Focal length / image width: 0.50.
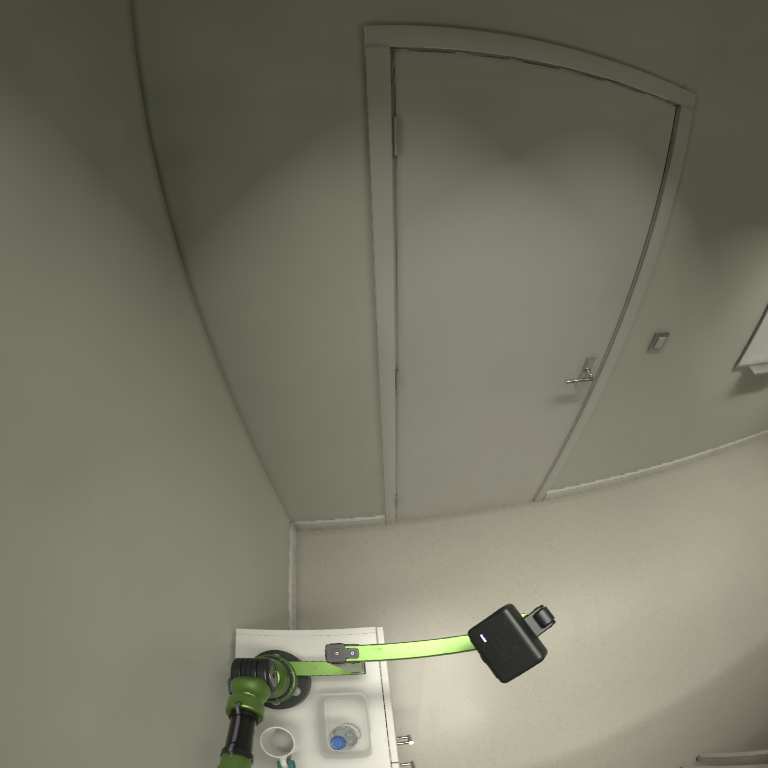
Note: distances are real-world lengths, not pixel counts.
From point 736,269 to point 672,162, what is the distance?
0.653 metres

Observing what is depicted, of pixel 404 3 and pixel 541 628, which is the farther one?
pixel 404 3

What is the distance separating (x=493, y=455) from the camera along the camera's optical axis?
1609 millimetres

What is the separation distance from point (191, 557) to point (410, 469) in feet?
3.363

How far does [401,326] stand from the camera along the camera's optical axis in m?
1.088

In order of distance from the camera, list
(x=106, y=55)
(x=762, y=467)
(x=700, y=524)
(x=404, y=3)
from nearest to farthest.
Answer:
(x=106, y=55)
(x=404, y=3)
(x=700, y=524)
(x=762, y=467)

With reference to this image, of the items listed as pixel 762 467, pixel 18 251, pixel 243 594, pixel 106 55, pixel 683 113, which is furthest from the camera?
pixel 762 467

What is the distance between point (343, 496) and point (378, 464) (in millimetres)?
299

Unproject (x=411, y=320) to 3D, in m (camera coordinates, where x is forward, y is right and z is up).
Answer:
(1.076, 0.079, 0.181)

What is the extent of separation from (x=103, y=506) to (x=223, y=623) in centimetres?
57.7

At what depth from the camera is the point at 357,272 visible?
95.1cm

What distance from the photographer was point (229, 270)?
0.900m

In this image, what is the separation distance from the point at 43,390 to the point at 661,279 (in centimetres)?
159.8

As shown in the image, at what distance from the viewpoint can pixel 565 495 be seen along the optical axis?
1.993m

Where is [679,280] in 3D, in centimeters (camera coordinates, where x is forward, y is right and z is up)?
(102.8, 104.4, 36.6)

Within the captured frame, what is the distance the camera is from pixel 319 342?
3.593 feet

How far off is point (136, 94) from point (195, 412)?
0.800 m

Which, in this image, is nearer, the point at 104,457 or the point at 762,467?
the point at 104,457

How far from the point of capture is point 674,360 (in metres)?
1.312

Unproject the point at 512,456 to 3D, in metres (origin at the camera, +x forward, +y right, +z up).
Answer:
(1.636, 0.581, -0.328)

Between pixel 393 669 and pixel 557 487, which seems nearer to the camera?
pixel 393 669

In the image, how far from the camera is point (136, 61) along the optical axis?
1.598 feet

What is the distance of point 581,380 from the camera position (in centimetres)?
123.6
